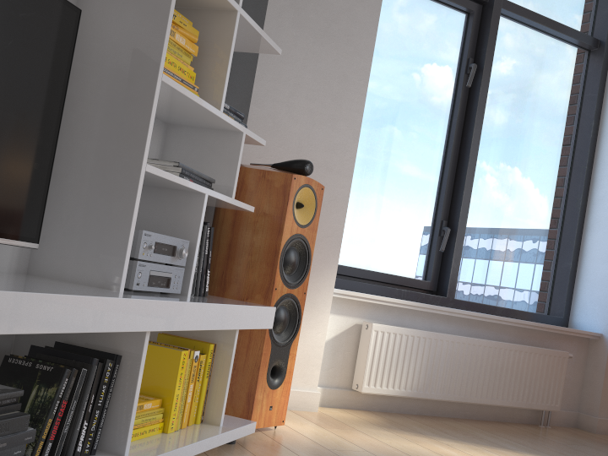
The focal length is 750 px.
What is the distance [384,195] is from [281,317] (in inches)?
62.4

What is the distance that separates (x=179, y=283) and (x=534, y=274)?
3135 millimetres

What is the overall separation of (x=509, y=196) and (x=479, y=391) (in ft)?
4.30

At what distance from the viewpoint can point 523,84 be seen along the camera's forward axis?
4756 millimetres

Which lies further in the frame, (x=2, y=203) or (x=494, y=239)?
(x=494, y=239)

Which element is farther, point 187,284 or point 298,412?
point 298,412

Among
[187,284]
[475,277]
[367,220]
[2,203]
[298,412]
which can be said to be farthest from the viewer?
[475,277]

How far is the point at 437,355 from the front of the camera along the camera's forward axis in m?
3.96

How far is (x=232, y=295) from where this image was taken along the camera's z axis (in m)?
2.90

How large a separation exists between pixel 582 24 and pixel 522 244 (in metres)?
1.53

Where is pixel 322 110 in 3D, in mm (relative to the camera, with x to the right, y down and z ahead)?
(87, -559, 3585)

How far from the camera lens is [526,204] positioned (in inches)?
188

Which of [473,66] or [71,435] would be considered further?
[473,66]

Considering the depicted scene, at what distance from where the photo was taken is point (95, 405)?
6.18ft

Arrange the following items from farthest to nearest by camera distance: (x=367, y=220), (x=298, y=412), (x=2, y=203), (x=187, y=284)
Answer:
(x=367, y=220) → (x=298, y=412) → (x=187, y=284) → (x=2, y=203)

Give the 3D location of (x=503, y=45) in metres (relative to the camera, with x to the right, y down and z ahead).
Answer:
(1.24, -1.13, 4.68)

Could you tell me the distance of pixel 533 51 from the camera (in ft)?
15.7

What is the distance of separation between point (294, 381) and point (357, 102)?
1.38 metres

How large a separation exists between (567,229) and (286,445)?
2.90 meters

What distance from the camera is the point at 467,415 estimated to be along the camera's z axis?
4.17 metres

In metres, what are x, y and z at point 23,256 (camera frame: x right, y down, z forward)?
(-0.77, 0.08, 2.07)

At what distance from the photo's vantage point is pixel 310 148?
356 centimetres

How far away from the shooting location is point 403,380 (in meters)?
3.86
